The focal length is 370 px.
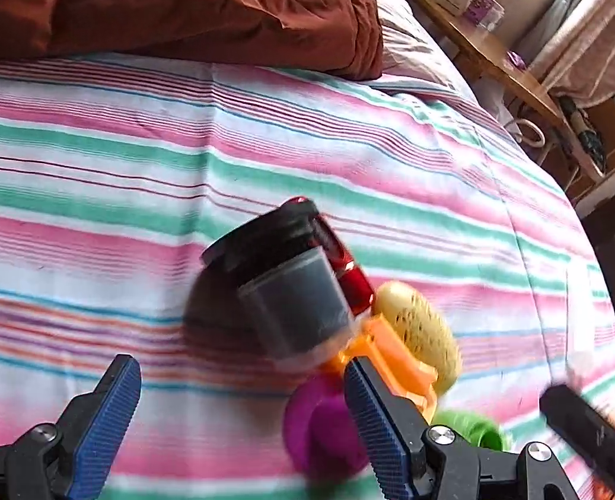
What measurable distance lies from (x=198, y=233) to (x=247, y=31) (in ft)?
0.57

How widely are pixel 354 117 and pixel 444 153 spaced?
10.8cm

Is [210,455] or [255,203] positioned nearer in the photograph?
[210,455]

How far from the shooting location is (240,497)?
13.2 cm

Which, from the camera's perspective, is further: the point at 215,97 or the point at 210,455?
the point at 215,97

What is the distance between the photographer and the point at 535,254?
0.37m

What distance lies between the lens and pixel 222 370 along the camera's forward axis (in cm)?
15.7

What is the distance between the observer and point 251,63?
0.27 m

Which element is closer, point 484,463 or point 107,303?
point 484,463

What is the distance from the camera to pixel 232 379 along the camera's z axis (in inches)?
6.20

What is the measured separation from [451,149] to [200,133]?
26.7 centimetres

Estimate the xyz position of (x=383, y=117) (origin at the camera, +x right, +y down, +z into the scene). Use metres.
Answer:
(0.075, -0.124, 0.325)

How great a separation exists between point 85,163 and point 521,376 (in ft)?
1.17

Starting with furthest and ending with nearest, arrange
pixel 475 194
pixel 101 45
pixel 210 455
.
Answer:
pixel 475 194 > pixel 101 45 > pixel 210 455

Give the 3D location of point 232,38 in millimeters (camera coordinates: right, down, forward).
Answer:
(-51, -165, 245)

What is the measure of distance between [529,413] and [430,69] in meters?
0.42

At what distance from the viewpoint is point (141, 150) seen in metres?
0.19

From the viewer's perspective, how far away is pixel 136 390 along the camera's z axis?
10.3cm

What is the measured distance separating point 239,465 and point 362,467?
67mm

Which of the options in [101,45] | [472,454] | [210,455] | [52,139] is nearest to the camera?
[472,454]

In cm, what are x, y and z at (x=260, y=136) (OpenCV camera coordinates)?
(-3.1, -7.8, 24.1)

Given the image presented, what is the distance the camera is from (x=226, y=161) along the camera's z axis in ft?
0.71

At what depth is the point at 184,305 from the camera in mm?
162
